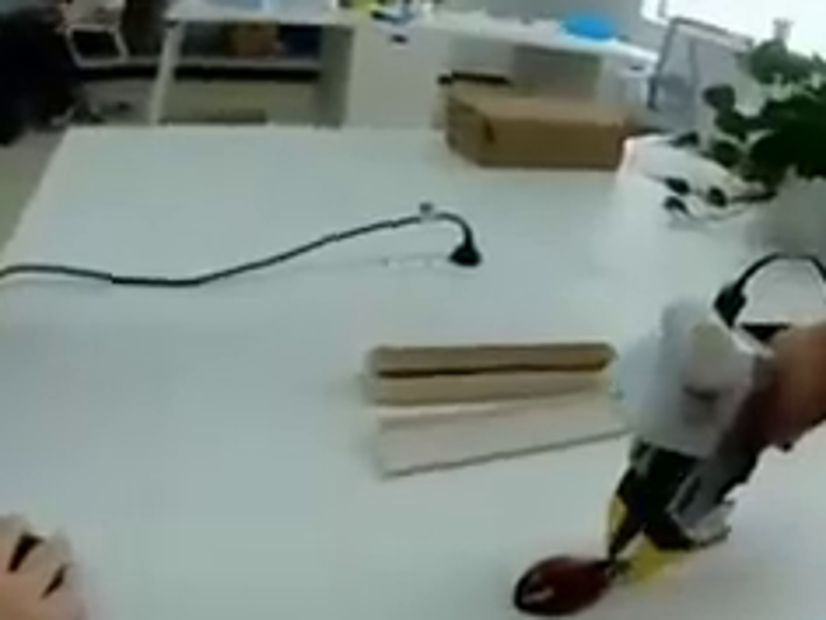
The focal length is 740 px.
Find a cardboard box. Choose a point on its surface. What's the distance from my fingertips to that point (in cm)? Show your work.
Where the fingertips would meet: pixel (412, 602), depth ~ 12.4 cm
Cardboard box: pixel (498, 131), depth ~ 122.5 cm
Ahead = object depth - fingertip depth = 122.5 - 12.4 = 110.1 cm
Right of the fingertips ~ 12.4 cm
Down from the fingertips ~ -36.3 cm
Total distance = sqrt(ahead**2 + right**2 + down**2) = sqrt(110.1**2 + 12.4**2 + (-36.3)**2) = 116.6 cm
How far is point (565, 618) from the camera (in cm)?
42.7
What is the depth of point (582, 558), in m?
0.467
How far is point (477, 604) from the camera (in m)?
0.431
